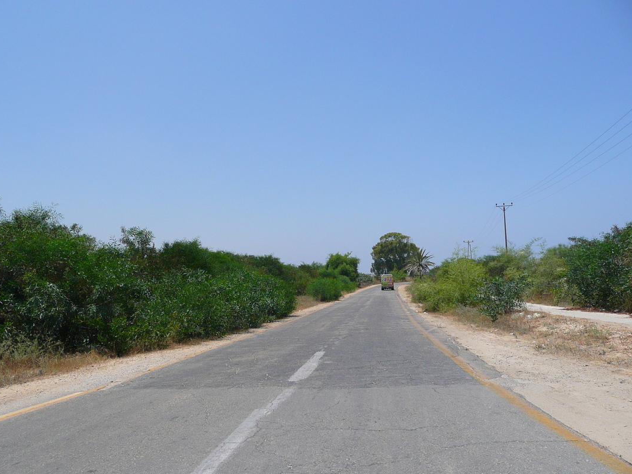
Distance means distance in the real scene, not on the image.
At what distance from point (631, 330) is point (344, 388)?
927 cm

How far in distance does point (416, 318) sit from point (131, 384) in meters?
16.7

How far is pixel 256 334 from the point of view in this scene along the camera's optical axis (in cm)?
1702

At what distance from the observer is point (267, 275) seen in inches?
1105

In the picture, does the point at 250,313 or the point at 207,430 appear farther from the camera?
the point at 250,313

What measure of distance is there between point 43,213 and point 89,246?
203cm

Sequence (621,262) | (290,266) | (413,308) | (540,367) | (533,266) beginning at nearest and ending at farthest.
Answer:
(540,367) → (621,262) → (413,308) → (533,266) → (290,266)

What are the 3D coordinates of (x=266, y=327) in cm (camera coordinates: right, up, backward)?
(-215, -397, -2016)

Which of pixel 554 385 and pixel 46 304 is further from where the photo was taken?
pixel 46 304

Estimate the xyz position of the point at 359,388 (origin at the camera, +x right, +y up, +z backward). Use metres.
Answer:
(0.66, -2.32, -7.09)

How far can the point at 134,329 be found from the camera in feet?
42.3

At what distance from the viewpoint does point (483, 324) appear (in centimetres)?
1782

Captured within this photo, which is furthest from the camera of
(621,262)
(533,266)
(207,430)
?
(533,266)

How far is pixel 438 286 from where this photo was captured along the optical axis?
2796cm

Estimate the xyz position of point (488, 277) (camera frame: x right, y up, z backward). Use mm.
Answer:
(8939, -2112, -24342)

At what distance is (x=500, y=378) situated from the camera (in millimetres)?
7938

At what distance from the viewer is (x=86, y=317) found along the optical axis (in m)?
12.4

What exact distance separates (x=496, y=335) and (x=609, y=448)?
11.2 m

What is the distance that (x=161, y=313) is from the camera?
14.0m

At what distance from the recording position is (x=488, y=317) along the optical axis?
18.6m

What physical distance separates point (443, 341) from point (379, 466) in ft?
31.6

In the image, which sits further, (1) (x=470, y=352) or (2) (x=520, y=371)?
(1) (x=470, y=352)

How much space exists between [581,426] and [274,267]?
4300 centimetres
